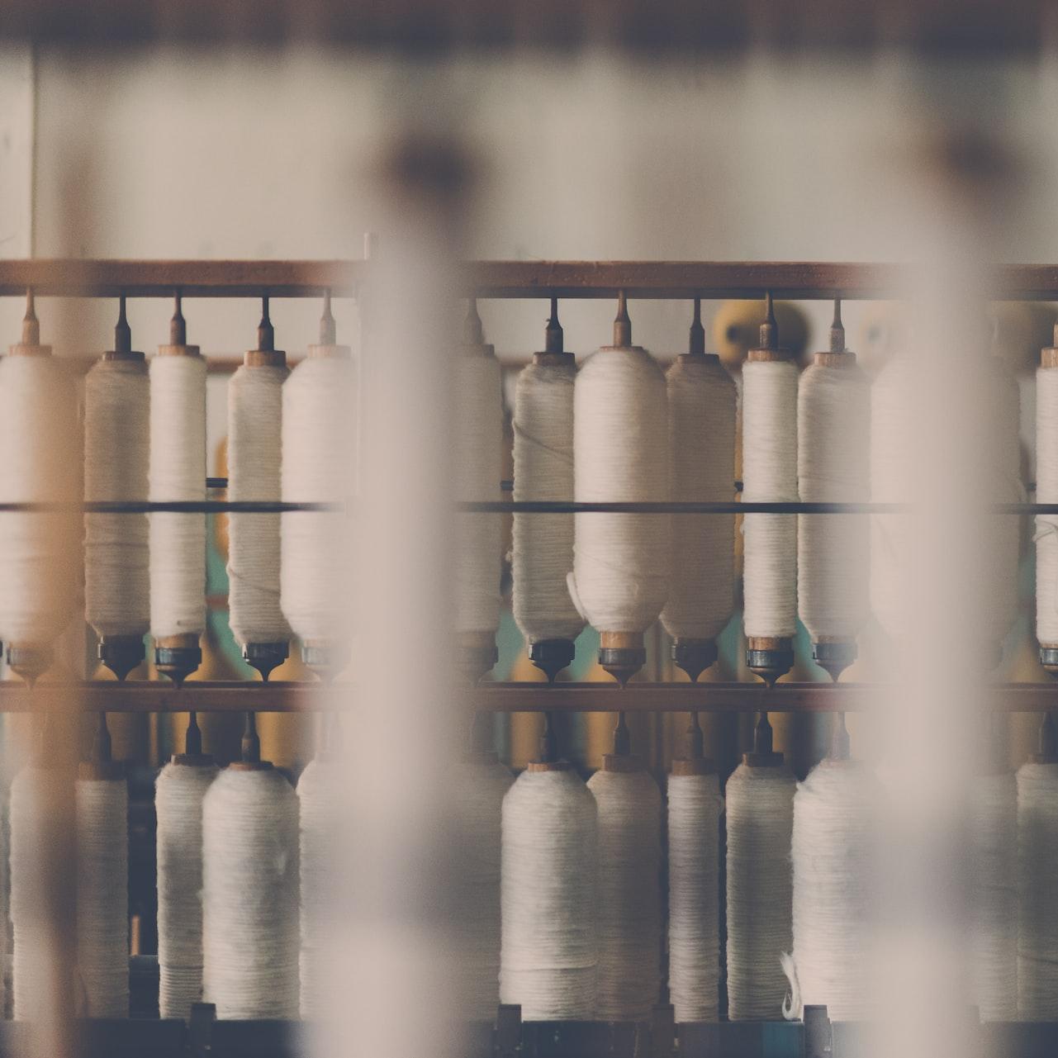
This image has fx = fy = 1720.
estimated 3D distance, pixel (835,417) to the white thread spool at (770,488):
0.09 metres.
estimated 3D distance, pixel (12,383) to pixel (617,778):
0.65 metres.
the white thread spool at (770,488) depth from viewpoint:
1.52 metres.
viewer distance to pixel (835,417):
1.54 metres.
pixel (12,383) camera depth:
1.49 metres.
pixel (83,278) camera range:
1.47 metres.
